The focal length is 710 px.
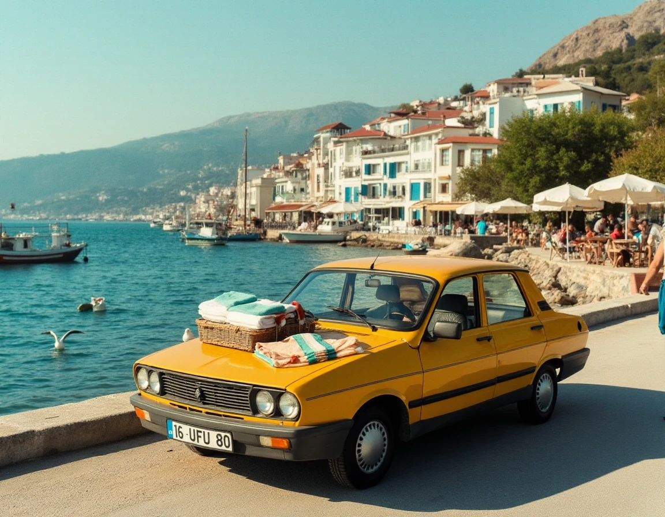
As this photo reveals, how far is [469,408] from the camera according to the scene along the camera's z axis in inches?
230

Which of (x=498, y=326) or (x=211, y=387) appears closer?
(x=211, y=387)

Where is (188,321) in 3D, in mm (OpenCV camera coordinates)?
(-5509, 2396, 27109)

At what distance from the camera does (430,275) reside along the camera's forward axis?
581 centimetres

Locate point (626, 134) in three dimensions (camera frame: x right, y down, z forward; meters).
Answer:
(20.33, -8.62, 49.09)

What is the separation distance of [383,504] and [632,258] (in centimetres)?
2210

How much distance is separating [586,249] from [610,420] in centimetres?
2163

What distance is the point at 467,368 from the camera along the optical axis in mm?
5734

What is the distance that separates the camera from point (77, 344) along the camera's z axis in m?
22.6

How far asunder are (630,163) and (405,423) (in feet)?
119

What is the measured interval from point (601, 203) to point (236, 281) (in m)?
22.8

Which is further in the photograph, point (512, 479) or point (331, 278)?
point (331, 278)

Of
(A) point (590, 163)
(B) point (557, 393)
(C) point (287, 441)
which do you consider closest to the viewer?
(C) point (287, 441)

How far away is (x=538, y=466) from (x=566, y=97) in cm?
6500

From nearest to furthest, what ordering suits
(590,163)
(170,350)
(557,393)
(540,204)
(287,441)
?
(287,441)
(170,350)
(557,393)
(540,204)
(590,163)

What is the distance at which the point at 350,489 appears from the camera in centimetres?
491

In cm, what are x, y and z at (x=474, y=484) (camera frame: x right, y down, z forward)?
(102, 162, 508)

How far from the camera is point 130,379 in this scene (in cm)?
1697

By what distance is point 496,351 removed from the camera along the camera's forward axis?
20.0ft

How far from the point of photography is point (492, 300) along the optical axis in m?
6.52

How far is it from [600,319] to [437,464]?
322 inches

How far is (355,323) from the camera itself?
18.9 feet
